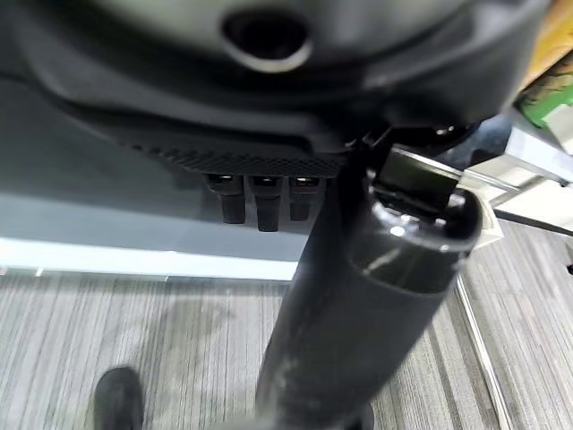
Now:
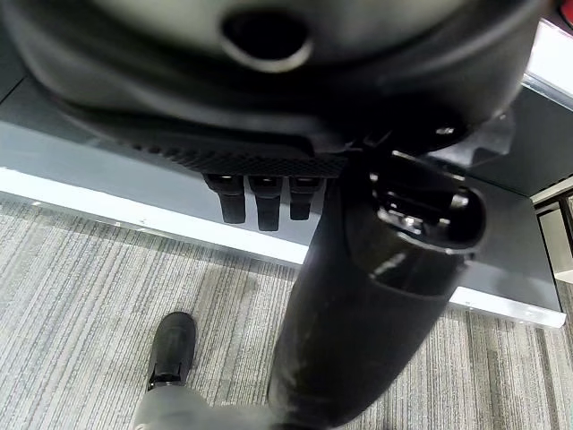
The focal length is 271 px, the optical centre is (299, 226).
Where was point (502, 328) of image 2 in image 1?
hidden
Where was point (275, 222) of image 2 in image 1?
on the gripper
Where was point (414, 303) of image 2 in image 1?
on the gripper
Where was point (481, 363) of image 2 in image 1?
hidden
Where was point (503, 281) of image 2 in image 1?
hidden
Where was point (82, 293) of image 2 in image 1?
out of view
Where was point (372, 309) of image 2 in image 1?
on the gripper
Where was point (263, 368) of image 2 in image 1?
[151, 390]
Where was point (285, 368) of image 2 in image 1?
on the gripper
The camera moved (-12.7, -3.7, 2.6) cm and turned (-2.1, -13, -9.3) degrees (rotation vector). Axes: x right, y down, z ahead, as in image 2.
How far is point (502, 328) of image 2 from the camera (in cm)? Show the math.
Match in image 1: hidden, so can't triangulate
Depth: about 74.7 cm
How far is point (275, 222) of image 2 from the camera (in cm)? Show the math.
Match in image 1: it moves with the camera, so can't triangulate
Depth: about 17.1 cm
